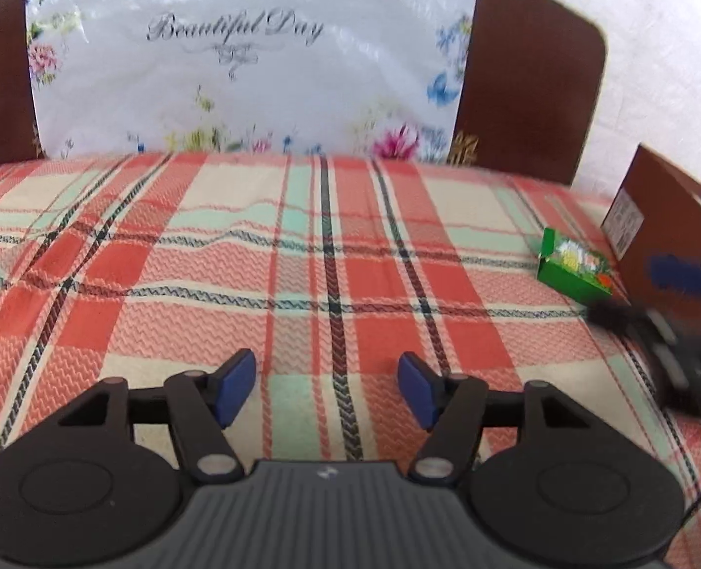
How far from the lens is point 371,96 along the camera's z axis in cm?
33.4

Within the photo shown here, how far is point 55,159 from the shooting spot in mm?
297

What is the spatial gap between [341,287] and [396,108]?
0.239 m

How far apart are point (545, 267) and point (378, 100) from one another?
9.01 inches

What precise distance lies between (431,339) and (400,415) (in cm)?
4.9

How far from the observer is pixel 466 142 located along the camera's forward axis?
0.381m

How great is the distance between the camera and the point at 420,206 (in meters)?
0.286

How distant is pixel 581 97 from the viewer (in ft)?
1.162

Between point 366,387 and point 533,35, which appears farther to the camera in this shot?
point 533,35

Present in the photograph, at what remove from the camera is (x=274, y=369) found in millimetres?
153

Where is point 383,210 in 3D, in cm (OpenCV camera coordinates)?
(2.5, -5.5, 27.1)

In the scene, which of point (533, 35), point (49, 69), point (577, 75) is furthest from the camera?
point (577, 75)

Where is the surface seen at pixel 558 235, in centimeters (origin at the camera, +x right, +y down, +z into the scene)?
(16.9, -3.9, 26.3)

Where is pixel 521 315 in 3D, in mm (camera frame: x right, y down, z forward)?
(106, 19, 210)

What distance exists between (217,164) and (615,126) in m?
0.545

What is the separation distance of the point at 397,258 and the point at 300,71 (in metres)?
0.216

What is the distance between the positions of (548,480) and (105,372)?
16.3cm

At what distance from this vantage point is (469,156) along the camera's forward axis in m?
0.393

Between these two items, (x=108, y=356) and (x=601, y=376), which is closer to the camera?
(x=108, y=356)

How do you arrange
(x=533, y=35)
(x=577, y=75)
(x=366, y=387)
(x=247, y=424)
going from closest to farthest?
(x=247, y=424) → (x=366, y=387) → (x=533, y=35) → (x=577, y=75)

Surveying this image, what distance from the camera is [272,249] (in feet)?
0.698

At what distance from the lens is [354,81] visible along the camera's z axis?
32.2 cm

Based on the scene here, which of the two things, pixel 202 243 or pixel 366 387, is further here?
pixel 202 243
